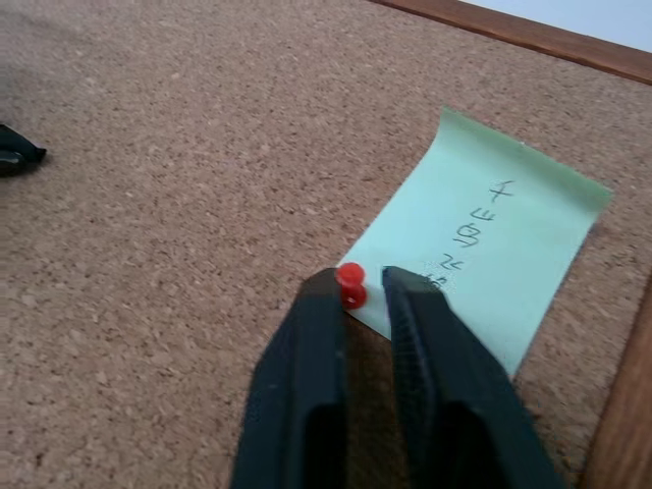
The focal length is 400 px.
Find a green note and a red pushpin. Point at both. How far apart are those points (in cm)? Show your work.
Green note: pixel (486, 272), depth: about 10.8 cm
Red pushpin: pixel (350, 284), depth: about 9.4 cm
Offset in the image plane: about 3.8 cm
Depth offset = 10.8 - 9.4 = 1.4 cm
Total distance = sqrt(offset in the image plane^2 + depth offset^2) = sqrt(3.8^2 + 1.4^2) = 4.0 cm
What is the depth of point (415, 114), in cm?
14.7
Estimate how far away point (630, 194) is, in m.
0.12
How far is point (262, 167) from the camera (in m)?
0.13
